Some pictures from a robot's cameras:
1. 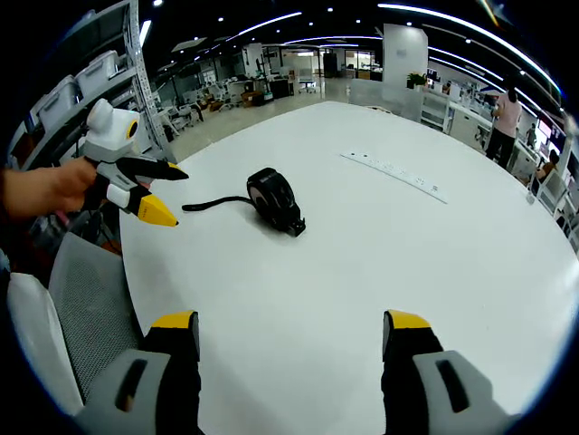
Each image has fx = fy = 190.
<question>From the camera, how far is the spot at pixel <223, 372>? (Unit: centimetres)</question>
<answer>16.9 centimeters</answer>
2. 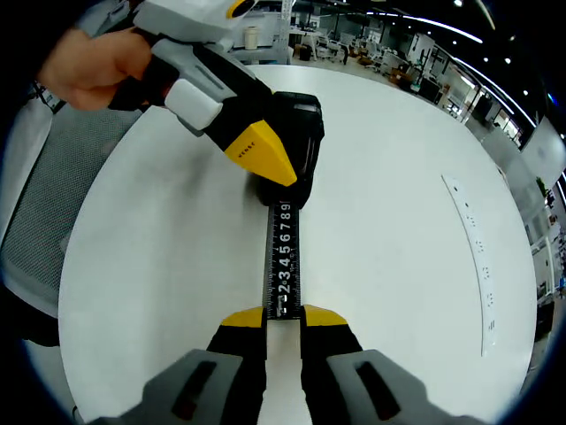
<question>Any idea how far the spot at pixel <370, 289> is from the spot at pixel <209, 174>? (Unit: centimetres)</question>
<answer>19.3 centimeters</answer>
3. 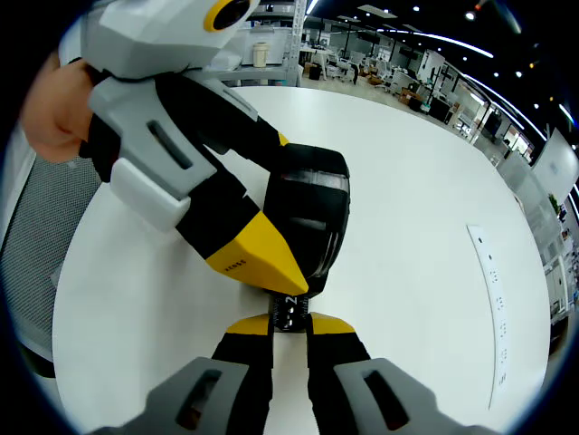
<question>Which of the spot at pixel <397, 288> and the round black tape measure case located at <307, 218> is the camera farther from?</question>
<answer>The spot at pixel <397, 288></answer>
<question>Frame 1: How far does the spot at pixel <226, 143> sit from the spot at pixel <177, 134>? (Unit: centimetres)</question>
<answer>411.3 centimeters</answer>
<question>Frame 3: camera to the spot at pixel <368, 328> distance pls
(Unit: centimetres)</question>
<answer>12.6 centimeters</answer>
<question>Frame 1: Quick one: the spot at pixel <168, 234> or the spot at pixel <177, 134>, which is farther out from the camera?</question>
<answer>The spot at pixel <177, 134></answer>
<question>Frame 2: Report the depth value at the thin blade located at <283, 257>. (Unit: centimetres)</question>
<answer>12.8 centimeters</answer>
